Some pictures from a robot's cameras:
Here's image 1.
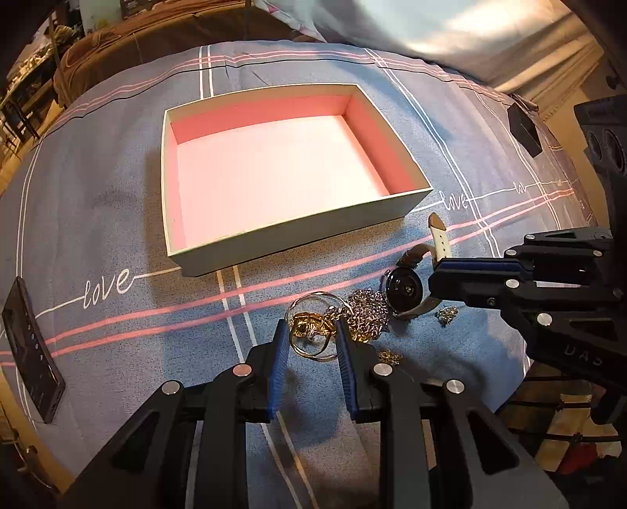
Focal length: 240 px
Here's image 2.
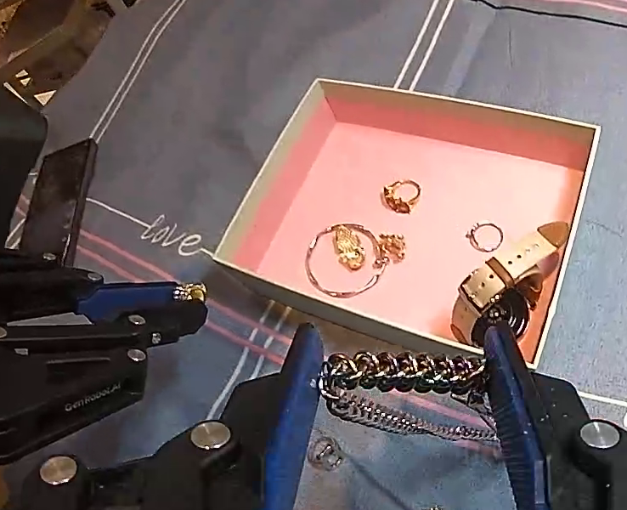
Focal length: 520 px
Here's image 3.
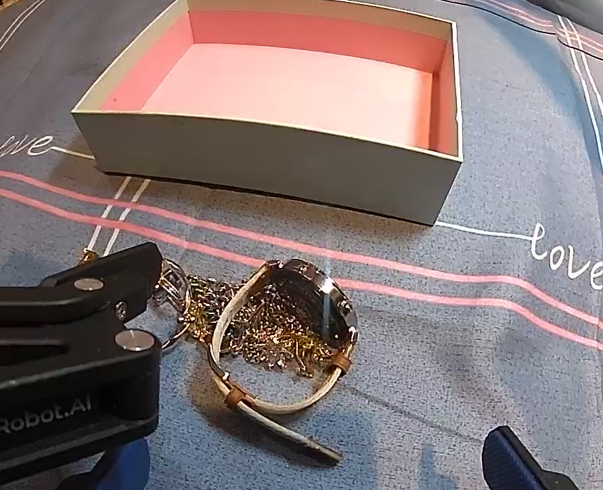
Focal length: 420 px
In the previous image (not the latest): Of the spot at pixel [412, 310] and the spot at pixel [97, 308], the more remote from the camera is the spot at pixel [412, 310].
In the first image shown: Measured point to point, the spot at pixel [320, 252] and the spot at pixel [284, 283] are 1.6 inches apart.
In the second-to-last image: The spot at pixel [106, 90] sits 20.8 inches from the camera.
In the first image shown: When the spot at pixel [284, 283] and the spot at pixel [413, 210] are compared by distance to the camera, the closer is the spot at pixel [284, 283].
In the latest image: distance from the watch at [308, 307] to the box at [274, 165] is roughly 2.9 inches
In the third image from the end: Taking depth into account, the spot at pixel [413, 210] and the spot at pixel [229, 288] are 7.4 inches apart.
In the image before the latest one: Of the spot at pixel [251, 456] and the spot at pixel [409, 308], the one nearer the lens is the spot at pixel [251, 456].
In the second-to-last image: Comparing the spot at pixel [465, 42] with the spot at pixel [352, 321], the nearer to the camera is the spot at pixel [352, 321].
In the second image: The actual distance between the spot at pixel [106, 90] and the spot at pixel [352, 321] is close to 15.9 inches.
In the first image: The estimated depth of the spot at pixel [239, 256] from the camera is 6.4 inches.
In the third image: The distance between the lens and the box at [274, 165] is 7.9 inches.
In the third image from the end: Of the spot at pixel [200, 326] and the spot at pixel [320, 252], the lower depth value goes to the spot at pixel [200, 326].
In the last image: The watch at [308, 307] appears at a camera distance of 6.6 inches.
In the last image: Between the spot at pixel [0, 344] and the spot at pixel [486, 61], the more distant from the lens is the spot at pixel [486, 61].
